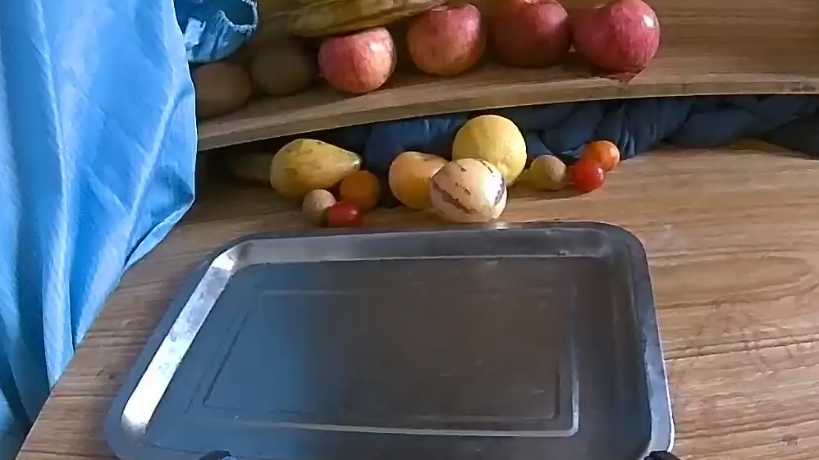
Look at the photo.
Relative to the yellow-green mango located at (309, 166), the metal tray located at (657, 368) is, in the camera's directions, 8.5 inches right, 5.7 inches down and 6.9 inches back.
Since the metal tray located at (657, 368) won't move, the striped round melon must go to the right in the image to meet it.
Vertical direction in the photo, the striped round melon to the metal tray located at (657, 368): down.
